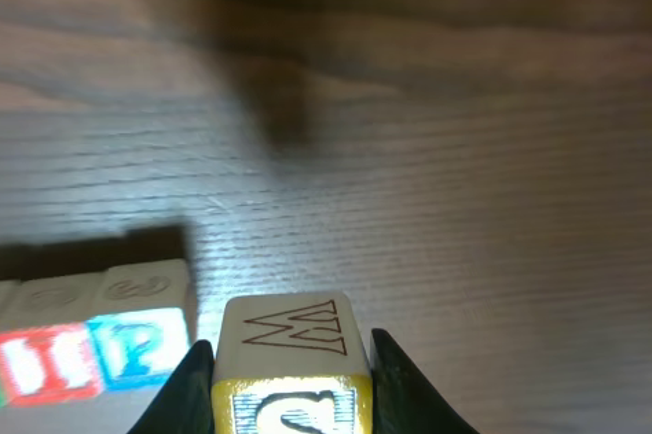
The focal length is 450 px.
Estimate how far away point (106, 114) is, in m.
0.140
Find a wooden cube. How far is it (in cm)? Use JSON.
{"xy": [39, 344], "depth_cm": 13.5}
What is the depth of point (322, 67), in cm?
14.2
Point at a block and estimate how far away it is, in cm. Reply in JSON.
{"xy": [292, 389], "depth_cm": 8.0}
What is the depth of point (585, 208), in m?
0.176
